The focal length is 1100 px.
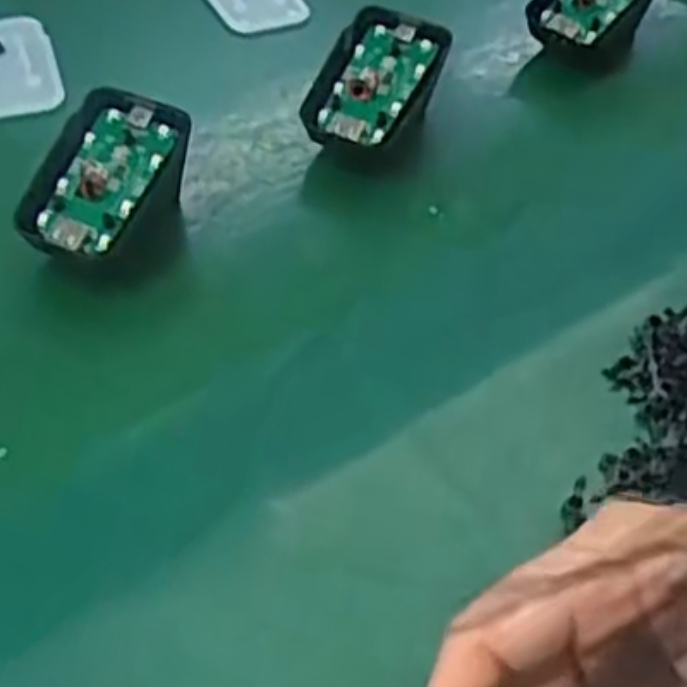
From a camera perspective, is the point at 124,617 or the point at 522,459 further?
the point at 522,459

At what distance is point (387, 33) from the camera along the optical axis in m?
0.469

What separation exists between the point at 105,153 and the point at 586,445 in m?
0.204

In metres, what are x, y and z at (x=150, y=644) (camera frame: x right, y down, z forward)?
(-0.055, 0.087, 0.318)

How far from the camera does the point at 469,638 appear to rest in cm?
23.7

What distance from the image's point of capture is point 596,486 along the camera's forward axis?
36.3cm

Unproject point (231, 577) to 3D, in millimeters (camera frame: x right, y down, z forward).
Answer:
(-34, 71, 336)

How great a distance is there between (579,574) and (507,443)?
0.438 feet

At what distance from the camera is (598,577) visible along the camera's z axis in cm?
23.4

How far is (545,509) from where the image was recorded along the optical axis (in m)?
0.353

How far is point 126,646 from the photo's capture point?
1.037 feet

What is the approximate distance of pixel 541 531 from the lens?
0.348 m

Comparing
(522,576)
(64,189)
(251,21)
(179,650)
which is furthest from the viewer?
(251,21)

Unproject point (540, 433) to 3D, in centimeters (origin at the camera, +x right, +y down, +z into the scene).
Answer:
(6.6, 3.0, 37.2)

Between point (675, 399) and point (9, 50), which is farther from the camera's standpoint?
point (9, 50)

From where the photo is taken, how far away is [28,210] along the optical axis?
1.289 ft

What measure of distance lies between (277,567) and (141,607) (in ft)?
0.137

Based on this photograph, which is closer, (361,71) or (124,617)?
(124,617)

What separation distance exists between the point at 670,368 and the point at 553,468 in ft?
0.212

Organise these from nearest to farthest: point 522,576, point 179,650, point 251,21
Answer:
point 522,576 → point 179,650 → point 251,21

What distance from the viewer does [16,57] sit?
48.1cm

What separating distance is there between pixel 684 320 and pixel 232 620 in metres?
0.200
